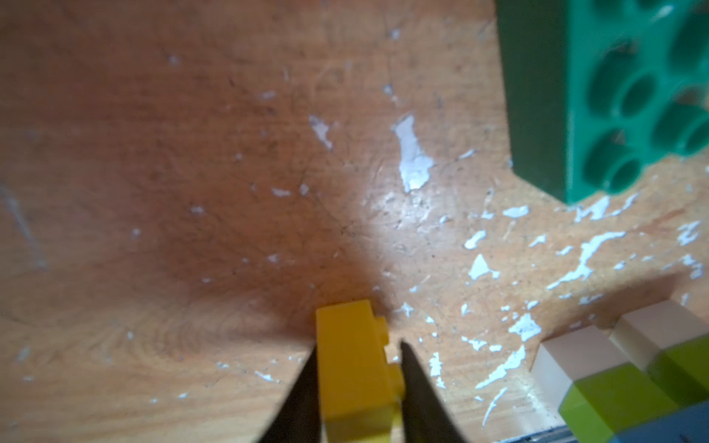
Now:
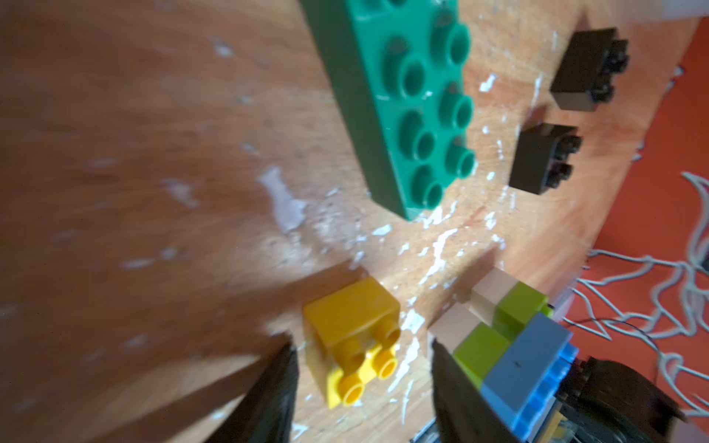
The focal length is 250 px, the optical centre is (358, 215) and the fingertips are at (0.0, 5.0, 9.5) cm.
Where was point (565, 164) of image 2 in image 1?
out of view
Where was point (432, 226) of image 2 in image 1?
[587, 221]
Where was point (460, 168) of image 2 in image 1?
[685, 140]
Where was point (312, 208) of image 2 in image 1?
[439, 169]
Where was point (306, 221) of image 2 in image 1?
[430, 183]
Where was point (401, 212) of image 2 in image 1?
[557, 192]
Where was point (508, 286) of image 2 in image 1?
[690, 331]
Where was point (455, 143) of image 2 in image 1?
[682, 101]
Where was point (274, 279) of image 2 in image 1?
[385, 237]
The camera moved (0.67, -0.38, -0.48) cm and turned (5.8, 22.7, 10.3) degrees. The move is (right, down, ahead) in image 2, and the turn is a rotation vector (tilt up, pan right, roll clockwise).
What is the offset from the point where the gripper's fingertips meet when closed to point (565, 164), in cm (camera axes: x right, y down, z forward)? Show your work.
Match in image 1: out of view, so can't triangulate
Depth by eye ~ 15.1 cm
Right of the camera ~ 12.6 cm
Down from the camera ~ -2.9 cm
From the fingertips = (right, down, depth) - fingertips = (12.6, -2.9, 15.1) - (0.0, 5.0, 9.5) = (12.6, -7.9, 5.6) cm
If I closed now, would that point be between the fingertips? no
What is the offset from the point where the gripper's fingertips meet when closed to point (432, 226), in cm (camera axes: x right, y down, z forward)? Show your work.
Match in image 1: (587, 221)
Lens distortion: small
Corrected for the turn = (587, 221) rotated by (-5.8, -22.7, -10.3) degrees = (448, 218)
Parallax in x = 448 - 432 = 16 px
Pixels from centre = 448 - 358 = 90 px
Depth = (focal length * move right - pixels from centre * move ahead) / parallax = (250 * 0.67 - 90 * (-0.48)) / 16 = (167.5 - (-43.2)) / 16 = 210.7 / 16 = 13.2 cm
Right of the camera = (x - centre x) * depth / focal length = (432 - 358) * 13.2 / 250 = 3.9 cm
Down from the camera = (y - centre y) * depth / focal length = (226 - 215) * 13.2 / 250 = 0.6 cm
From the fingertips = (right, down, depth) - fingertips = (3.9, 0.6, 13.2) - (0.0, 5.0, 9.5) = (3.9, -4.4, 3.7) cm
If I closed now, would that point be between the fingertips? no
